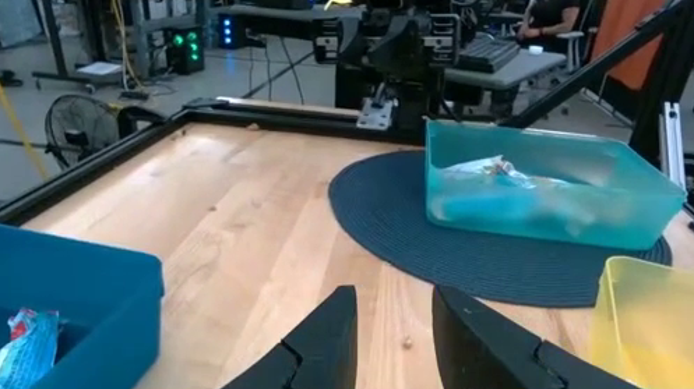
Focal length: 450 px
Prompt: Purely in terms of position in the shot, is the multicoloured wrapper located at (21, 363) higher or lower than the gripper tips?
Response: lower

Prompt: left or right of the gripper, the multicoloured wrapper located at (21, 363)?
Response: left

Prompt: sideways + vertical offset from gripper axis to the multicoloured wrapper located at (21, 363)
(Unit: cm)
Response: left 19.2 and down 10.4

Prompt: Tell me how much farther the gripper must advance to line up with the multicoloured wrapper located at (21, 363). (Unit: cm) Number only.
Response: 10.8

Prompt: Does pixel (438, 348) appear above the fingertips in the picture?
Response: no

